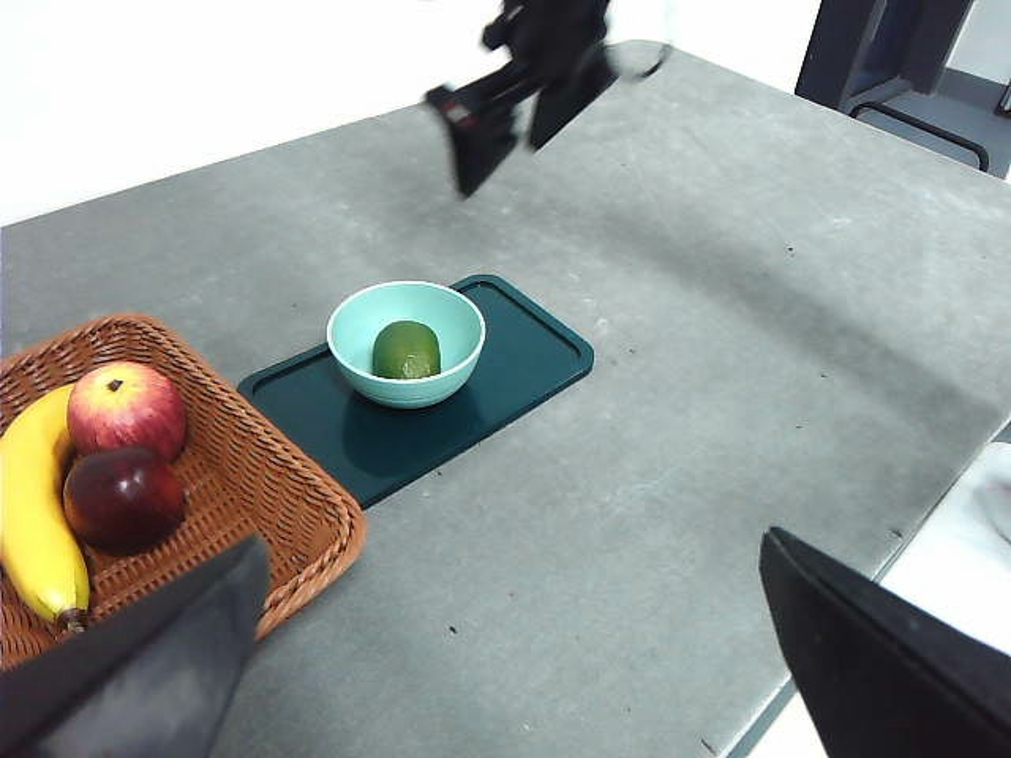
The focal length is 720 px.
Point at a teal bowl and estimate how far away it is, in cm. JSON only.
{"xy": [367, 324], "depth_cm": 57.8}
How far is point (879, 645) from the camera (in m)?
0.088
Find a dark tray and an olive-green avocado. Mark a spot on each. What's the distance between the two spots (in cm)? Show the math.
Dark tray: pixel (522, 365), depth ≈ 60.9 cm
Olive-green avocado: pixel (405, 349), depth ≈ 55.2 cm
Gap across the image ≈ 9.1 cm
Depth gap = 60.9 - 55.2 = 5.7 cm
Straight-line distance = sqrt(gap across the image^2 + depth gap^2) = sqrt(9.1^2 + 5.7^2) = 10.7 cm
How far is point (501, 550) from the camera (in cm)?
48.3
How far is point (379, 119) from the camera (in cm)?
92.9
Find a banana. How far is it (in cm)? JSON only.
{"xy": [33, 504], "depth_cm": 43.0}
